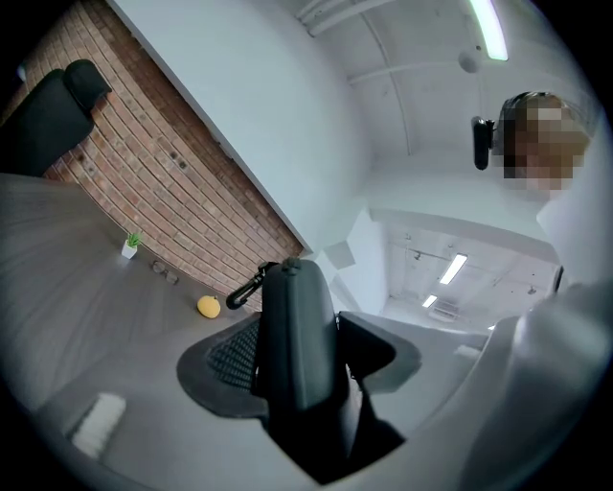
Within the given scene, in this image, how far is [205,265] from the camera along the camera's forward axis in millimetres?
762

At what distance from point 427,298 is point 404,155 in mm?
4526

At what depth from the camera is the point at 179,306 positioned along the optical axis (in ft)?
1.332

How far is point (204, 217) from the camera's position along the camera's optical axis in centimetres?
70.9

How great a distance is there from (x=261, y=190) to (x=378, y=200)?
1.211 metres

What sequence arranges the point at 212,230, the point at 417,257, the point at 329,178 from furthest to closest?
the point at 417,257 → the point at 329,178 → the point at 212,230

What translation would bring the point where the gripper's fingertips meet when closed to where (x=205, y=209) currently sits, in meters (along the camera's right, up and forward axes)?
(-0.550, 0.237, 0.593)

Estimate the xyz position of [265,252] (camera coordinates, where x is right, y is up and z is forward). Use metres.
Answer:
(-0.279, -0.075, 1.053)

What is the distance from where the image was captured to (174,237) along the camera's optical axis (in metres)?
0.614

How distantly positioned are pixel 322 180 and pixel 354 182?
1.932 ft

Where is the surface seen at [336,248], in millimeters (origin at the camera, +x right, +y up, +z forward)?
(289, -54, 1228)

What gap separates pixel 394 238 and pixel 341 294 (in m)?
1.900

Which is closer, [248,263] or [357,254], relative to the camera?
[248,263]

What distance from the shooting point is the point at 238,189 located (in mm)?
811

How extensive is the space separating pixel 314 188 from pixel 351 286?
149.5cm

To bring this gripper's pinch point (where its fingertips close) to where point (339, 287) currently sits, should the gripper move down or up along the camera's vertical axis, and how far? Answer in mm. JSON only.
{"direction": "down", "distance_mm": 579}

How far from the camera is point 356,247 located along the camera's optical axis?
133.6 cm

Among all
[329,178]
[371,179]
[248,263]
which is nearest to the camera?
[248,263]

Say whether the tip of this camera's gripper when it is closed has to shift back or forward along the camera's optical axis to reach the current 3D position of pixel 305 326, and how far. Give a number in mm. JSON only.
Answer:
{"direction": "back", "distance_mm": 37}

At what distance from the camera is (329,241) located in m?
1.214

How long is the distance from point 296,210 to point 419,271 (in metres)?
4.120

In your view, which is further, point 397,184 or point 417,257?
point 417,257

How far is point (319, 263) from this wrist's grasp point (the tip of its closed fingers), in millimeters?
1130

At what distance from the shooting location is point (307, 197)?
104.7 cm

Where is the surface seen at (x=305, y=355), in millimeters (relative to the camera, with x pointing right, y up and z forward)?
(1, -58, 63)

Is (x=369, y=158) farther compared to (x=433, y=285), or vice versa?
(x=433, y=285)

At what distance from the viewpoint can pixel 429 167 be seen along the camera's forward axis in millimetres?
1291
